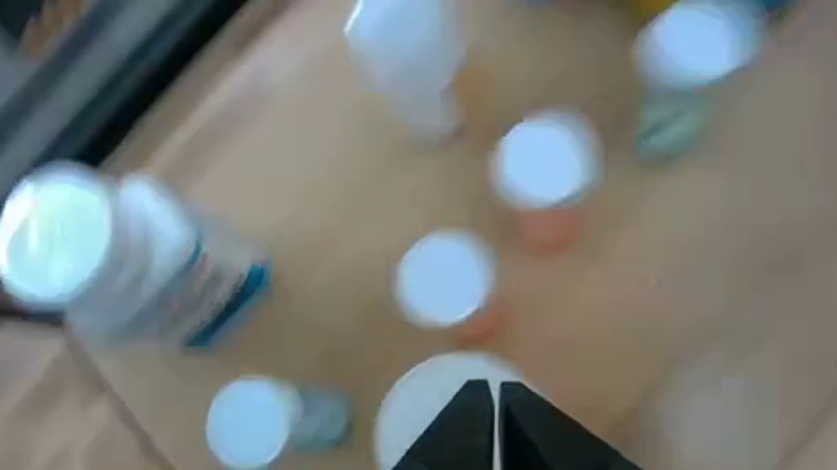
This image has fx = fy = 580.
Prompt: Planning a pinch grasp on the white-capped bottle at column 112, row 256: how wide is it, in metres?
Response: 0.053

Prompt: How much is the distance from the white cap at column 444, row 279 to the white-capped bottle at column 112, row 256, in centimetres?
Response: 9.4

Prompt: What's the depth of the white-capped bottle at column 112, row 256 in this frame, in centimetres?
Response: 16.1

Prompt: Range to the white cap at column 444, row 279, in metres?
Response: 0.168

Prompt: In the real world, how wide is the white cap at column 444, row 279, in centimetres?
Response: 2.9

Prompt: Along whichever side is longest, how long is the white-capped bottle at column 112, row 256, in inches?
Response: 3.4

